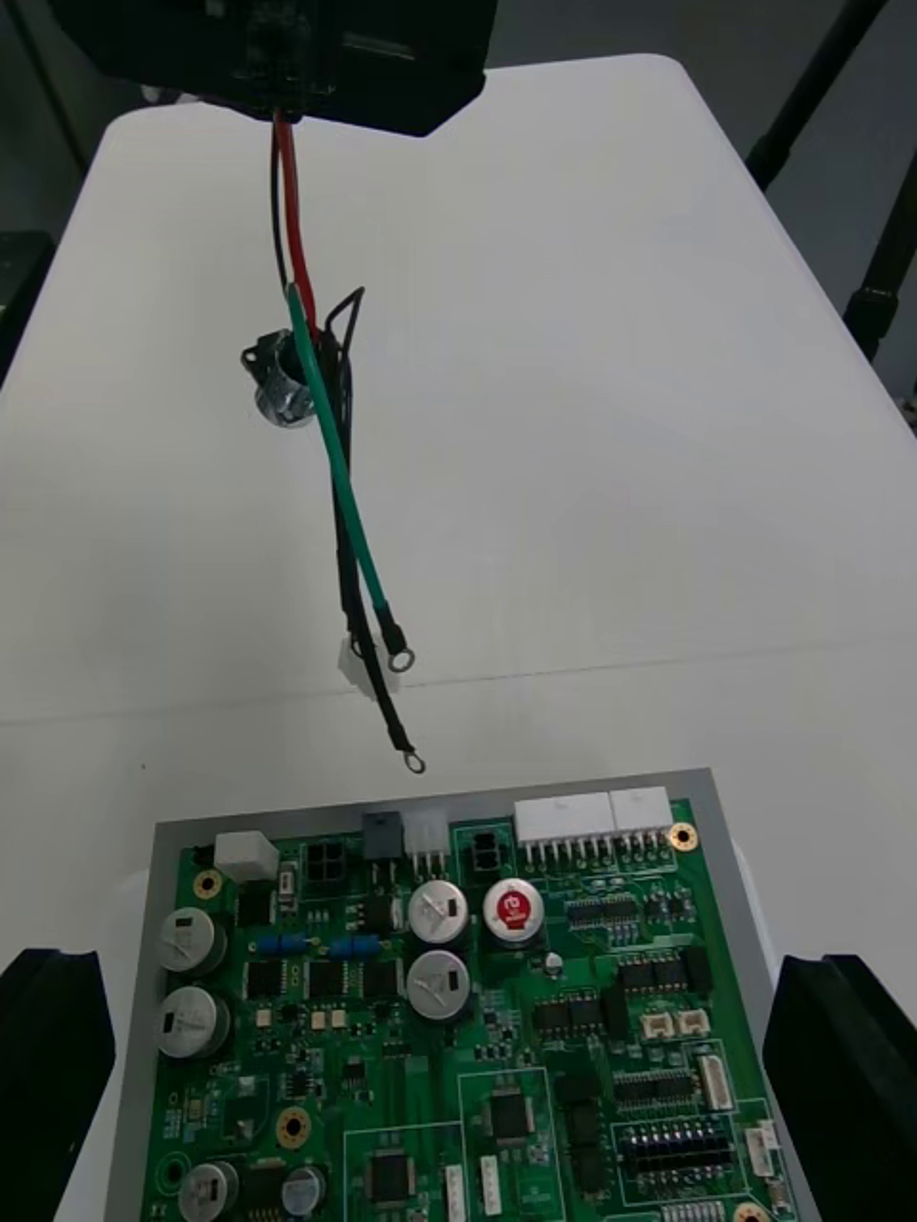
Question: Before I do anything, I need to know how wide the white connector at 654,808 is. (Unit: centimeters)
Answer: 1.3 cm

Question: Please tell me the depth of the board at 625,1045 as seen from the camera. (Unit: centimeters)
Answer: 21.5 cm

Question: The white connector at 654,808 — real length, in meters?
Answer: 0.019 m

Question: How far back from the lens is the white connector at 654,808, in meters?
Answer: 0.242 m

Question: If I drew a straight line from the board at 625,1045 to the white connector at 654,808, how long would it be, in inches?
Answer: 2.7 in

